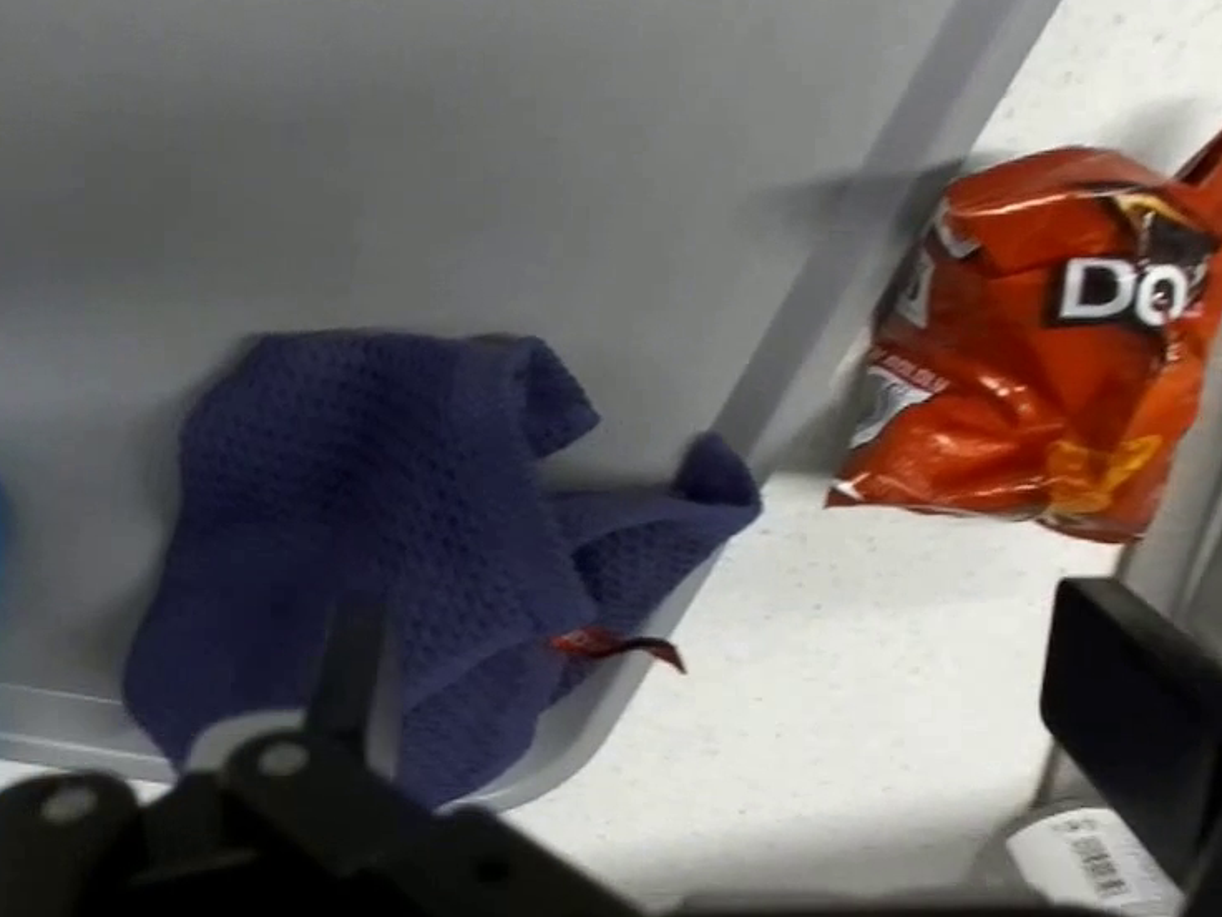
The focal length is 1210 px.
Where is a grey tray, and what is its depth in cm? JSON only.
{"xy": [155, 133], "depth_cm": 31.7}
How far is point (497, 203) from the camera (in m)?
0.34
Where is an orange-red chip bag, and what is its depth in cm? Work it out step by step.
Location: (1025, 396)
Endpoints: (910, 262), (1208, 354)
Size in the image = sqrt((1208 - 910)^2 + (354 - 262)^2) = 312 px
Actual size ≈ 9.8 cm
Distance = focal length * actual size / size in the image = 1210 * 9.8 / 312 = 38.0 cm
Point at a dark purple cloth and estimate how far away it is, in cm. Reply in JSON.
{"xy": [369, 437], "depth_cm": 33.7}
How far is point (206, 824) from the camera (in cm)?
11.2
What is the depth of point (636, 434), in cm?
39.8
